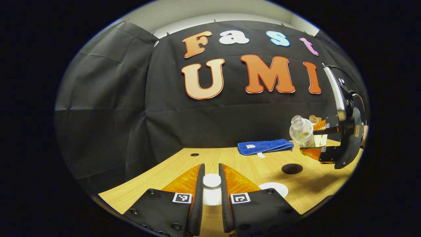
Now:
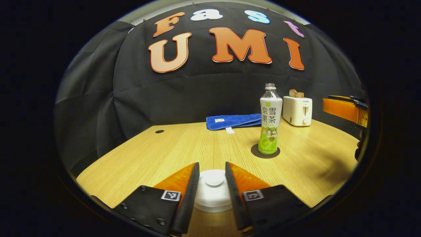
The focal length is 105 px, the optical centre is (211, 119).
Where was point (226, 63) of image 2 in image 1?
[258, 94]
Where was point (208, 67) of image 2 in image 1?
[241, 98]
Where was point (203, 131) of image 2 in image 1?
[236, 156]
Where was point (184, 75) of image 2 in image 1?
[220, 104]
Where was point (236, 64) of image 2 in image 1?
[266, 94]
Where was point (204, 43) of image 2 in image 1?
[236, 72]
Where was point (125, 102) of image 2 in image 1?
[156, 122]
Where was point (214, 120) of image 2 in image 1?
[246, 146]
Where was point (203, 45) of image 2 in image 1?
[235, 74]
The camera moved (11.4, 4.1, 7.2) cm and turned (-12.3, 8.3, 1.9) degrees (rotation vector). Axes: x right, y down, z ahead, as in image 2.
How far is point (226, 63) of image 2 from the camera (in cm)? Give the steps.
Same point in image 1: (258, 94)
Lens distortion: too large to triangulate
Depth by eye ~ 51.8 cm
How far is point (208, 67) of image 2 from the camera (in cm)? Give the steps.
Same point in image 1: (241, 98)
Lens distortion: too large to triangulate
Depth by eye ~ 53.9 cm
